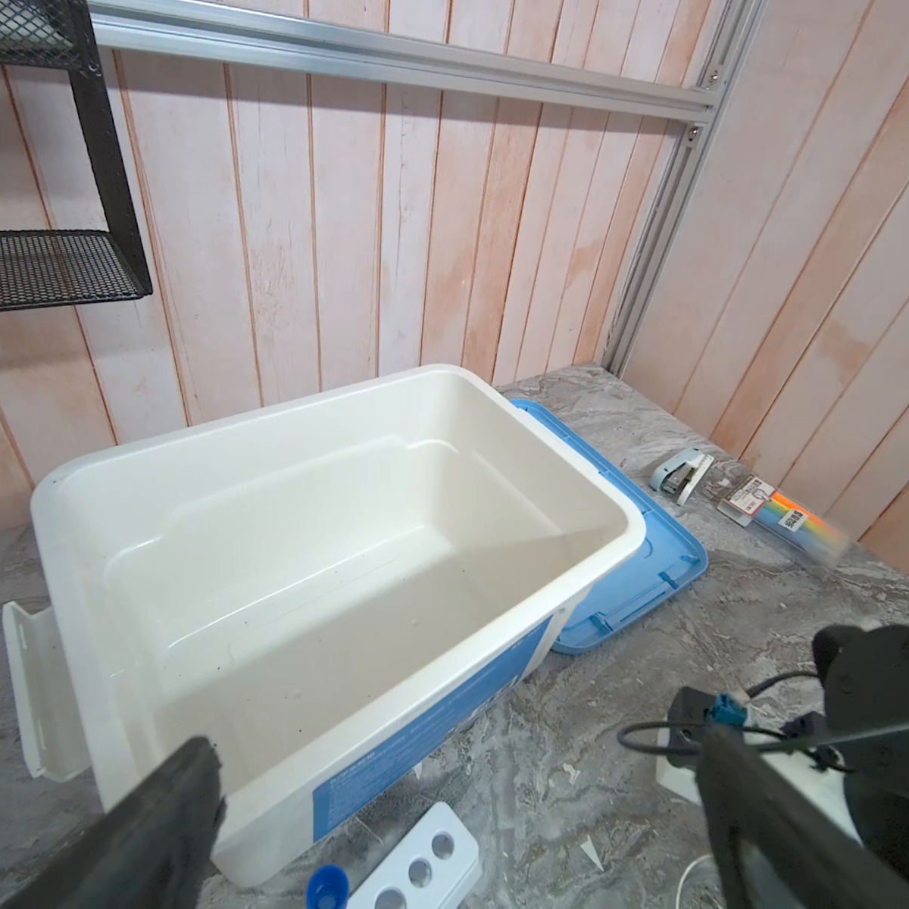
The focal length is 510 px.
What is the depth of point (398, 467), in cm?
48.4
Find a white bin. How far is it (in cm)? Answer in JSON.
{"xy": [317, 566], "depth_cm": 47.7}
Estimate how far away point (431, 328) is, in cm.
66.0
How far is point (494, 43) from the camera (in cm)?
51.2
